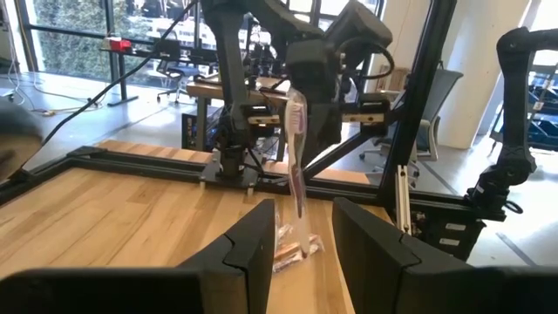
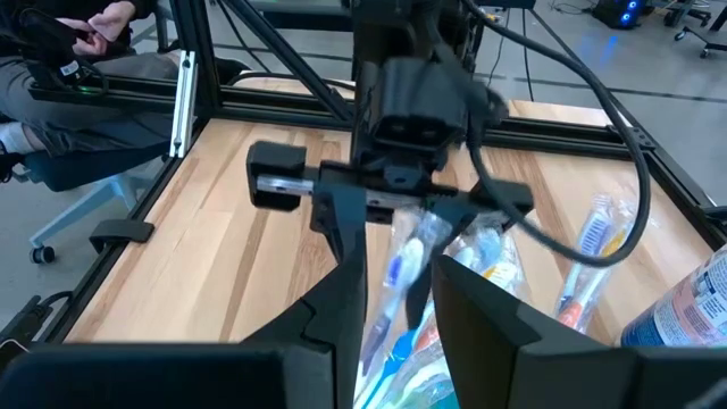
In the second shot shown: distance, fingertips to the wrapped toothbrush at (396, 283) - 96 millimetres
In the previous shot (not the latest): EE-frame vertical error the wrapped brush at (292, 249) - down 240 millimetres
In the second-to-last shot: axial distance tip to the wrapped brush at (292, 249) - 289 millimetres
